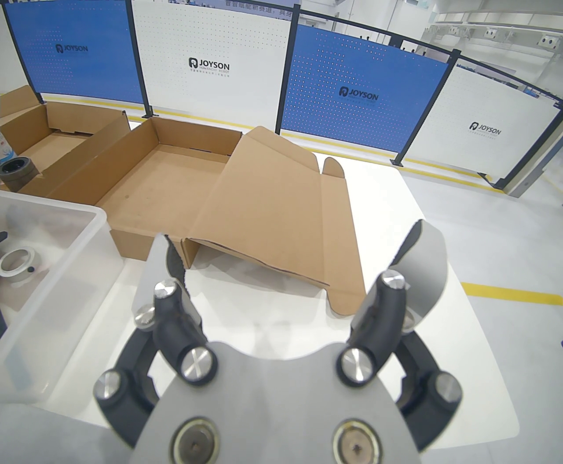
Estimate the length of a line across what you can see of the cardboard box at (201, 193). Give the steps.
True size ≈ 48.1 cm
Edges: (85, 163), (354, 234)
Size in pixels = √((354 - 85)² + (234 - 163)²) = 278 px
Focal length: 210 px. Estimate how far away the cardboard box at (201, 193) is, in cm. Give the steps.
Depth = focal length × true size / size in pixels = 210 × 48.1 / 278 = 36.3 cm
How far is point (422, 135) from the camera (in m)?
2.253
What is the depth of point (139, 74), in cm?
206.3
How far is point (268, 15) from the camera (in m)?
1.764
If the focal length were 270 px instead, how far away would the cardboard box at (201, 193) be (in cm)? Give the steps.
Depth = focal length × true size / size in pixels = 270 × 48.1 / 278 = 46.7 cm
